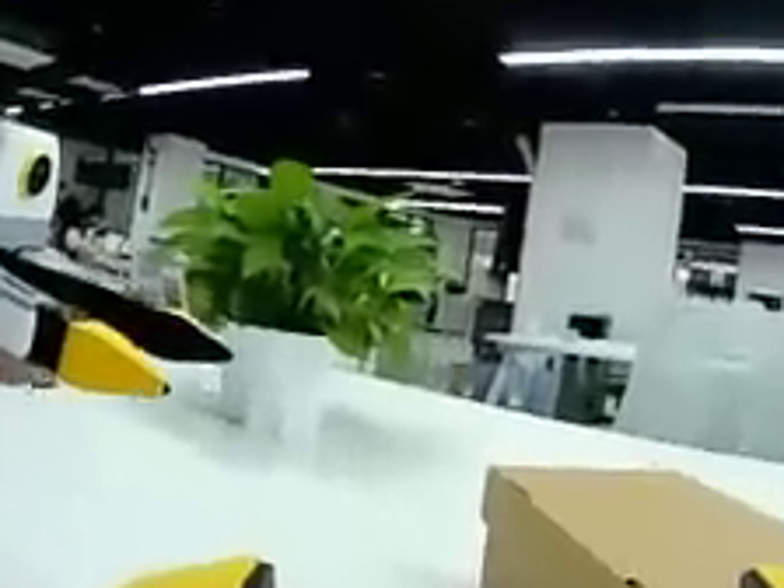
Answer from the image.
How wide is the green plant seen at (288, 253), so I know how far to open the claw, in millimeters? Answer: My estimate is 177mm.
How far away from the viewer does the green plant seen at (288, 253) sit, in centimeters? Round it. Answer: Somewhere near 84cm.
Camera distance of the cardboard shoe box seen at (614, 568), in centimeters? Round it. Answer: It's 31cm away.
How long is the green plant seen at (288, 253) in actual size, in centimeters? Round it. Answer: That's around 35cm.
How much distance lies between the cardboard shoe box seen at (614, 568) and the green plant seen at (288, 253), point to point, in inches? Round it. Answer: The distance is about 24in.
